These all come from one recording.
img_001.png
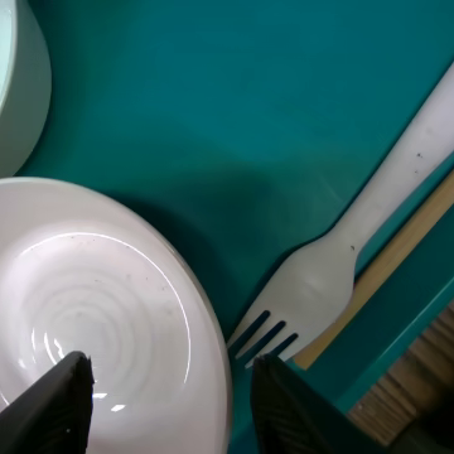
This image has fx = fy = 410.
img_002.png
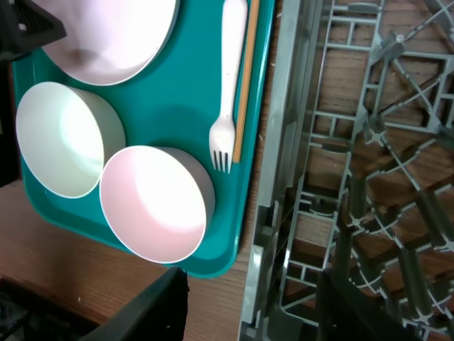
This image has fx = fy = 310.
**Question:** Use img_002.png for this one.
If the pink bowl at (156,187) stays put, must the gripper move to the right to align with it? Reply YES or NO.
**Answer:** NO

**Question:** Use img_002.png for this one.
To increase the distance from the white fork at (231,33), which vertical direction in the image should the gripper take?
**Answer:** down

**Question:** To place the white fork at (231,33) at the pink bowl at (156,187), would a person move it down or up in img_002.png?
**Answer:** down

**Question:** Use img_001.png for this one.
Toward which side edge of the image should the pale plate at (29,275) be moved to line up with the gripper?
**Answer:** right

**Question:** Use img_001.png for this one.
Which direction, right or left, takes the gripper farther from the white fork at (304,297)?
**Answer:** left

